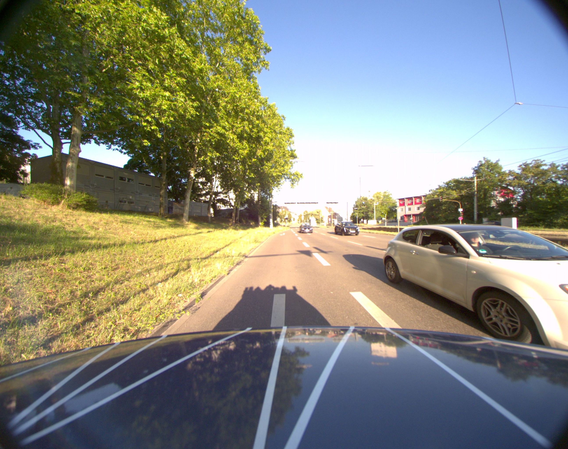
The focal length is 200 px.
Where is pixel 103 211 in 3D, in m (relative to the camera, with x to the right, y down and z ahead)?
(-12.28, -1.03, 13.46)

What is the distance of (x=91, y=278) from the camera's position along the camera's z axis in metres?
4.96

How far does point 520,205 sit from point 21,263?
61481mm

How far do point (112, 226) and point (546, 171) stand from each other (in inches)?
2343

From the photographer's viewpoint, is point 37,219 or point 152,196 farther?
point 152,196

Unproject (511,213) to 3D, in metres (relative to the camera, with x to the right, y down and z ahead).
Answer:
(44.08, -2.50, 38.81)

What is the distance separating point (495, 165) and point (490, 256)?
5659 cm

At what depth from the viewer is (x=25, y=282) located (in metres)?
4.16

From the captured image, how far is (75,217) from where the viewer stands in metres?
10.0

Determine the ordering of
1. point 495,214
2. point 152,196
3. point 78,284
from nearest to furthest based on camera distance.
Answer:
1. point 78,284
2. point 152,196
3. point 495,214

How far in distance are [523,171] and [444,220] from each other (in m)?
17.0

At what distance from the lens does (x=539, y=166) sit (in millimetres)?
34435

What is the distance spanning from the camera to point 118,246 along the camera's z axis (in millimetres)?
7994

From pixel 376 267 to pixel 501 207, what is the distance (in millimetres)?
50873

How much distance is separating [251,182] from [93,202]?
16.1 meters

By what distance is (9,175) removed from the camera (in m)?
18.6

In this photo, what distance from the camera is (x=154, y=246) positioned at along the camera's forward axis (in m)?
9.55

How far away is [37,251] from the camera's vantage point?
5.52 meters

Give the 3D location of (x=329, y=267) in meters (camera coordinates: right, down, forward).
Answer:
(1.67, 1.53, 7.45)

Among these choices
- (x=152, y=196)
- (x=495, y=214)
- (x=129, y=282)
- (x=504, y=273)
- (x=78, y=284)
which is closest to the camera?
(x=504, y=273)

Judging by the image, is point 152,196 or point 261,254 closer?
point 261,254

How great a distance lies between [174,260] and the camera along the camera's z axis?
7.82 m
